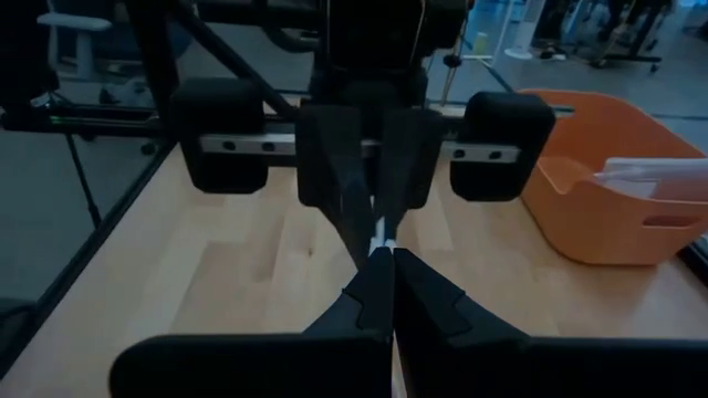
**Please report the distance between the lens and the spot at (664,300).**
About 16.0 inches

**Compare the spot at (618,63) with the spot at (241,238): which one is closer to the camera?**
The spot at (241,238)

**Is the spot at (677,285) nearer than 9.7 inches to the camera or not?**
Nope

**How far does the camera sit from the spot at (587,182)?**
About 14.8 inches

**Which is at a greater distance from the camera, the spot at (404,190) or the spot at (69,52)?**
The spot at (69,52)

